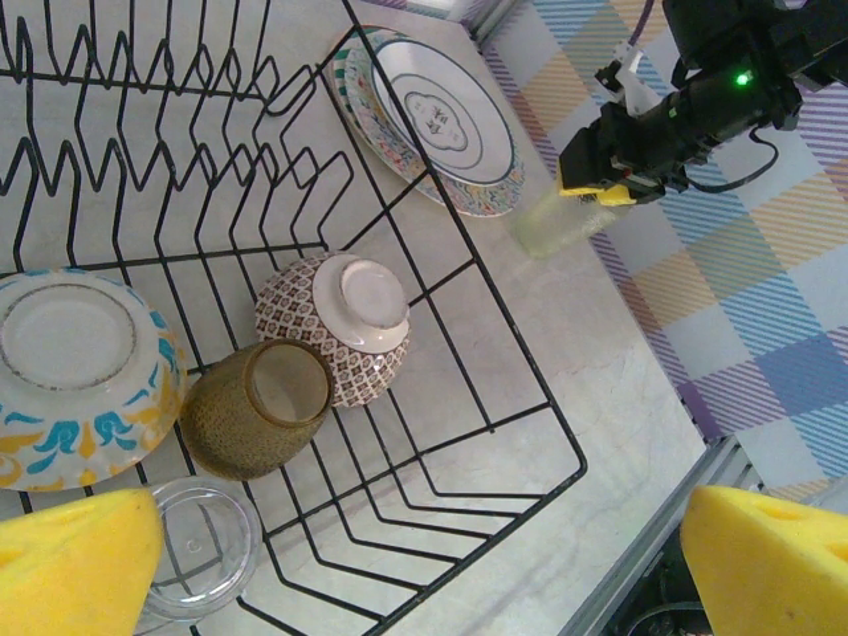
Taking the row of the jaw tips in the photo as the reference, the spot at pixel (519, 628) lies below it.
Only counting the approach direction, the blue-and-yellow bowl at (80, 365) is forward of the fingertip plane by 0.13m.
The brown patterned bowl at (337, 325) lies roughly 0.24m from the fingertips.
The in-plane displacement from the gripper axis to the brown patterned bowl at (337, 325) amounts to 0.05m left and 0.07m down.
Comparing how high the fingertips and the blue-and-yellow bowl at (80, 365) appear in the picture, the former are lower.
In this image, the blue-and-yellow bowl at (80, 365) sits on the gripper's left.
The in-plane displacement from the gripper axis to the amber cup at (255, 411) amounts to 0.08m left and 0.08m down.
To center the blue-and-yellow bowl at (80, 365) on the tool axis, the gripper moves 0.15m left and 0.05m down.
